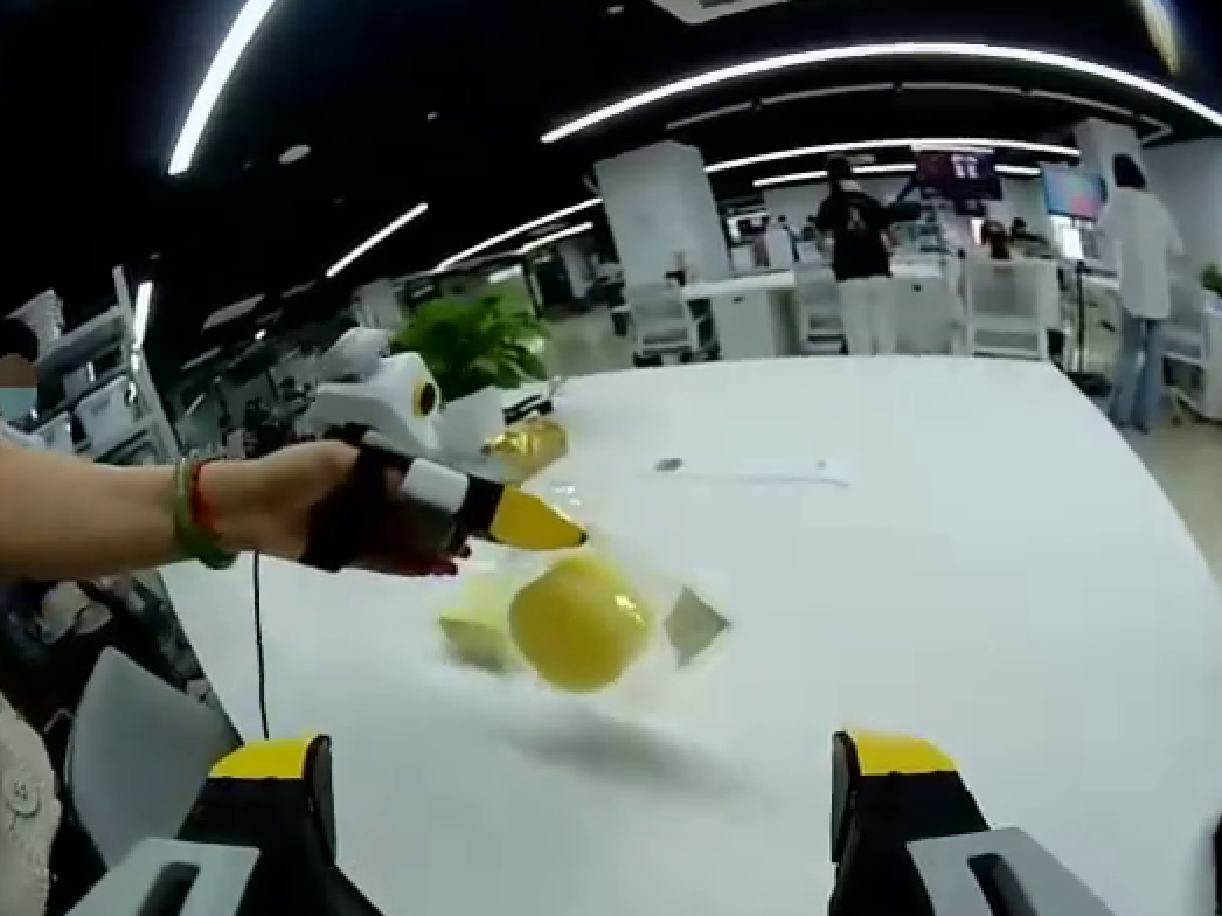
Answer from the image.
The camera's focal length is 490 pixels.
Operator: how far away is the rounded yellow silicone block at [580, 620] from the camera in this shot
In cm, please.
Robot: Approximately 25.4 cm.
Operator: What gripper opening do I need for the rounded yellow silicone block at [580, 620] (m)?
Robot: My estimate is 0.072 m.
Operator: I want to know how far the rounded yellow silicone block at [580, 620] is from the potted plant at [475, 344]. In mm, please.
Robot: The distance is about 733 mm.
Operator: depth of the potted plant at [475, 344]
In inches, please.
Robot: 33.4 in, roughly.
